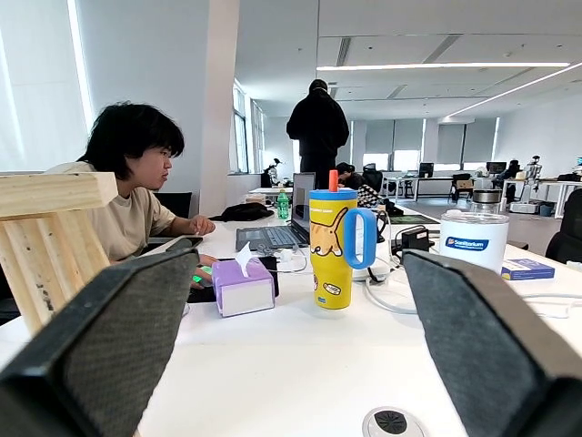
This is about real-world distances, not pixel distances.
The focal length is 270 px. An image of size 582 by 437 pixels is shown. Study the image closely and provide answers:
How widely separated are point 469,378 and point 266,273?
45.5 centimetres

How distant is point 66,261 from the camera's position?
0.21 m

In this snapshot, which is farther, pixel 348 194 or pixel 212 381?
pixel 348 194

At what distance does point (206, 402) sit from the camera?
29.3 cm

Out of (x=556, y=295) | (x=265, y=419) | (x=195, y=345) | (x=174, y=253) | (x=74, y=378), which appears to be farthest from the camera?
(x=556, y=295)

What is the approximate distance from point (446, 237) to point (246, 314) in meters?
0.35

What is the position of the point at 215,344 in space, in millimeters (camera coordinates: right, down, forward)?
(-118, 154, 397)

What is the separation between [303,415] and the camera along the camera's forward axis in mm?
276

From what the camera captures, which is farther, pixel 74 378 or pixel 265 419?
pixel 265 419

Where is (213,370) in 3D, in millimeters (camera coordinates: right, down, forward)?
(-104, 165, 344)

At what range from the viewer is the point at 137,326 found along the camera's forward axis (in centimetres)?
6.5

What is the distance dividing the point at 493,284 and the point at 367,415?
26.8 cm

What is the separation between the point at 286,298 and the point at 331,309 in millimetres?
97

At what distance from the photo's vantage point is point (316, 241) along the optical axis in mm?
483

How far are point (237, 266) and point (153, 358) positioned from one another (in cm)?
45.8

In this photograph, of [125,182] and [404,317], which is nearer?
[404,317]

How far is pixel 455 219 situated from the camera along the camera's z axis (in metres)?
0.41

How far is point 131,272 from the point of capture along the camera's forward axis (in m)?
0.06

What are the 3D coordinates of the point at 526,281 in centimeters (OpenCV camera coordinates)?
(48.6, 9.4, 58.4)

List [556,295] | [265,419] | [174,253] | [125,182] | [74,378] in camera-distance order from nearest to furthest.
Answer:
[74,378]
[174,253]
[265,419]
[556,295]
[125,182]

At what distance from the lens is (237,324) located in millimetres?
449

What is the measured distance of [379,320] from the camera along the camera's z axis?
45.4cm

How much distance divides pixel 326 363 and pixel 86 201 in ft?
1.01
